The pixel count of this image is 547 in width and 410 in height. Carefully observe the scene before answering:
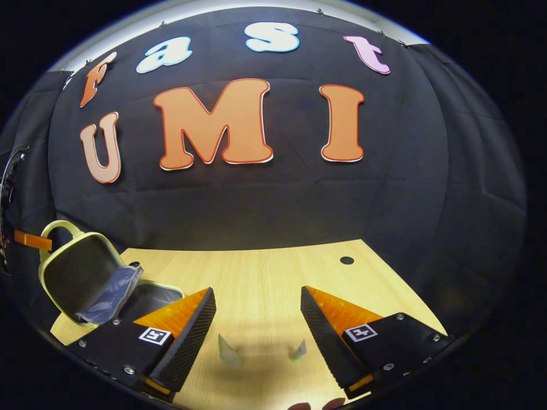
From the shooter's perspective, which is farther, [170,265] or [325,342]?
[170,265]

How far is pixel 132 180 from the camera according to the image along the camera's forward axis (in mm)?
519

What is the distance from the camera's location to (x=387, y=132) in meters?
0.536

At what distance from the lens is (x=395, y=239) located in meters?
0.734

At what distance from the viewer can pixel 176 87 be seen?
0.401 metres

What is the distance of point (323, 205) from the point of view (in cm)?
64.6

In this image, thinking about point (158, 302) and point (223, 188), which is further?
point (223, 188)

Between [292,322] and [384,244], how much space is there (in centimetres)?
63.2

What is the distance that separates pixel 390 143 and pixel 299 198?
432mm

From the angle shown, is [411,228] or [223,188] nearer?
[223,188]

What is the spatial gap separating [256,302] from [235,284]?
10.5 cm

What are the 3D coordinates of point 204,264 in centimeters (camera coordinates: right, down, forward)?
(-24.9, 24.8, 60.8)

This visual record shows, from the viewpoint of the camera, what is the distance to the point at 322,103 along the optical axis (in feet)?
1.586

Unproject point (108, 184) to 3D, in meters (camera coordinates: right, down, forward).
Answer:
(-0.644, -0.102, 0.505)

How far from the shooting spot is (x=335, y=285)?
492 millimetres

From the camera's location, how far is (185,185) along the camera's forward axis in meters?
0.557

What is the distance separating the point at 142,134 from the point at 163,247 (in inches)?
20.81
